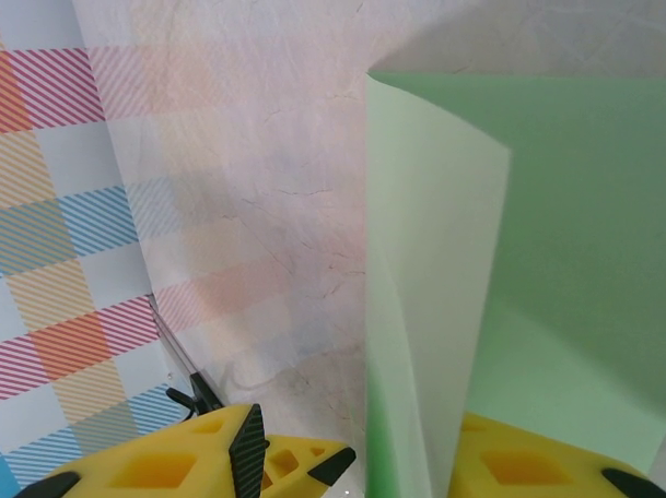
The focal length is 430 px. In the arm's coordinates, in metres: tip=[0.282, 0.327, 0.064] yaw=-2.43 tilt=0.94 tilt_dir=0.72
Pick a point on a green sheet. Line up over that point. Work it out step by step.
Green sheet: pixel (579, 365)
Going straight down, the gripper lands at: (489, 336)
Gap right in the picture ≈ 0.024 m
Gap up in the picture ≈ 0.005 m, ignoring height (the point only appears below the landing spot because of the viewpoint)
Picture right, in the arm's axes = (cos(yaw), sin(yaw)) = (cos(-2.43), sin(-2.43)) = (-0.757, -0.653)
Picture up, in the arm's axes = (-sin(yaw), cos(yaw)) = (0.653, -0.757)
Move = gap right × picture right + gap up × picture up = 0.024 × (-0.757, -0.653) + 0.005 × (0.653, -0.757) = (-0.015, -0.019) m
New position = tip + move = (0.282, 0.327) + (-0.015, -0.019) = (0.267, 0.308) m
Distance to move = √((-0.015)² + (-0.019)²) = 0.024 m
Lined up before the move (within 0.02 m)? 0.024 ≥ 0.02, so no
